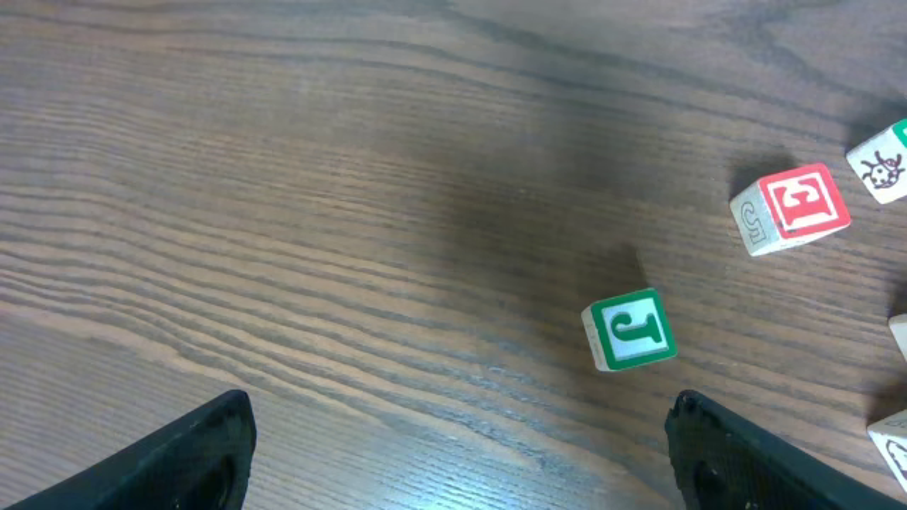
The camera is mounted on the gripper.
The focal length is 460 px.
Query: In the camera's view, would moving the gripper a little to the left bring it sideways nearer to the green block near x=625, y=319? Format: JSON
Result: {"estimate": "no"}
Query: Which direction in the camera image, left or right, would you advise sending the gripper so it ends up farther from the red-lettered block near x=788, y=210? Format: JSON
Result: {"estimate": "left"}
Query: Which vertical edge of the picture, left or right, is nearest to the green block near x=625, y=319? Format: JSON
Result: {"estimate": "right"}
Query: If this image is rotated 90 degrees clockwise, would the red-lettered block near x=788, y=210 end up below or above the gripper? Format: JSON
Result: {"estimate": "below"}
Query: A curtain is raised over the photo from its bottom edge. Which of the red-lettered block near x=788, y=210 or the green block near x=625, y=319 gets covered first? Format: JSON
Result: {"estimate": "the green block"}
